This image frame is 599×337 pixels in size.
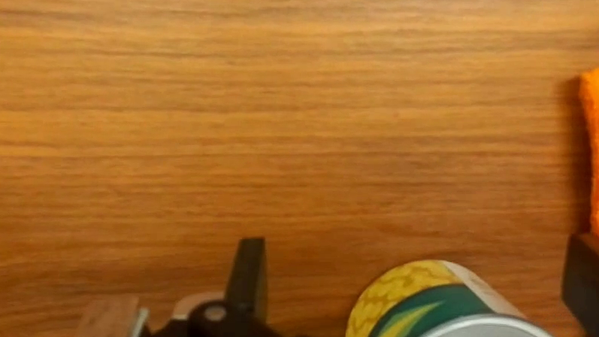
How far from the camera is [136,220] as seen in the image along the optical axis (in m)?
0.208

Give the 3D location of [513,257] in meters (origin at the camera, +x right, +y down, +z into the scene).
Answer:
(0.086, 0.036, 0.217)

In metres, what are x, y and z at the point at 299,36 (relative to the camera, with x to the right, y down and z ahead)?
(0.000, -0.047, 0.202)

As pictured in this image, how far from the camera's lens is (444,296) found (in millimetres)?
165

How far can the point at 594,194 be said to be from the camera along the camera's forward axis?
0.679ft

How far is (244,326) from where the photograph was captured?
10.9 cm

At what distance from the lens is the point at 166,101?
0.203 metres

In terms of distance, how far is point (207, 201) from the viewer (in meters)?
0.208

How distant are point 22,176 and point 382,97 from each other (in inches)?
5.29

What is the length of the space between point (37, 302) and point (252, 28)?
0.426 ft

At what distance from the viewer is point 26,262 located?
20.8cm

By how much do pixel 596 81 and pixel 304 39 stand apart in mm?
108

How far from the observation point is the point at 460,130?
0.687 ft

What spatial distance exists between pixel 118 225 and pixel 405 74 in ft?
0.396

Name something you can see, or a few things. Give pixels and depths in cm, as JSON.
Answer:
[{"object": "can", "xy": [440, 310], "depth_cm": 15.3}]
